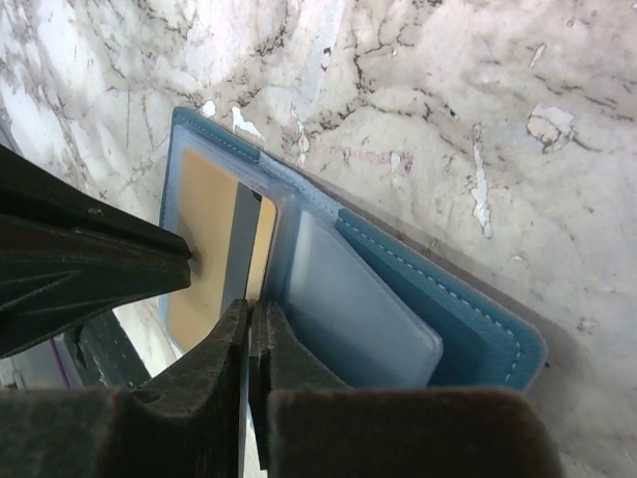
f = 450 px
The camera sees the tan-gold credit card seen at <224, 213> at a depth of 15.7 centimeters.
The lateral move that lines the hand up with the tan-gold credit card seen at <224, 213> is 1.0 centimeters to the left.
